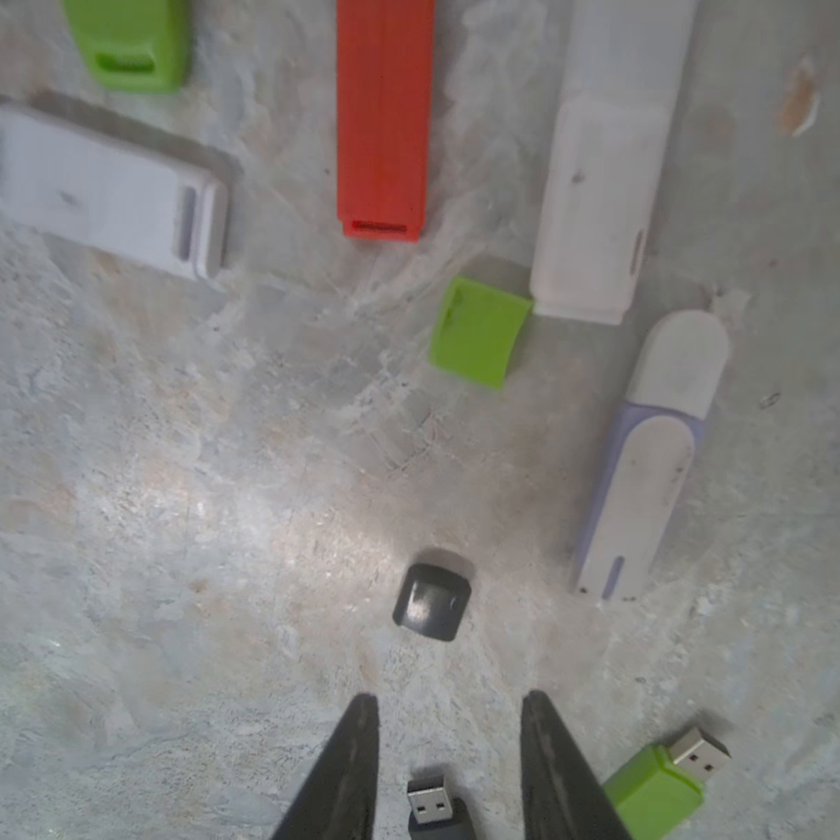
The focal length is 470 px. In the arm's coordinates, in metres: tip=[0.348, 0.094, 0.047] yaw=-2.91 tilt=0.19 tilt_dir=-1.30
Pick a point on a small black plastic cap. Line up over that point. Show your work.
Small black plastic cap: at (431, 603)
Spot straight below the gripper: (454, 616)
Gap right in the picture: about -0.006 m
Gap up in the picture: about 0.004 m
Picture right, in the arm's axes = (cos(yaw), sin(yaw)) = (cos(-2.91), sin(-2.91)) = (-0.973, -0.230)
Picture up, in the arm's axes = (-sin(yaw), cos(yaw)) = (0.230, -0.973)
Move = gap right * picture right + gap up * picture up = -0.006 * (-0.973, -0.230) + 0.004 * (0.230, -0.973) = (0.007, -0.003) m
Goal = tip + move = (0.348, 0.094) + (0.007, -0.003) = (0.355, 0.091) m
Length of the move = sqrt(0.007^2 + (-0.003)^2) = 0.008 m
Lined up already (within 0.02 m)? 0.008 < 0.02, so yes
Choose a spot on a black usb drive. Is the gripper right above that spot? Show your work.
Black usb drive: at (437, 803)
Spot straight below the gripper: (454, 616)
Gap right in the picture: about -0.005 m
Gap up in the picture: about -0.070 m
Picture right, in the arm's axes = (cos(yaw), sin(yaw)) = (cos(-2.91), sin(-2.91)) = (-0.973, -0.230)
Picture up, in the arm's axes = (-sin(yaw), cos(yaw)) = (0.230, -0.973)
Move = gap right * picture right + gap up * picture up = -0.005 * (-0.973, -0.230) + (-0.070) * (0.230, -0.973) = (-0.011, 0.069) m
Goal = tip + move = (0.348, 0.094) + (-0.011, 0.069) = (0.337, 0.163) m
Length of the move = sqrt((-0.011)^2 + 0.069^2) = 0.070 m
Lined up (within 0.02 m)? 0.070 >= 0.02, so no
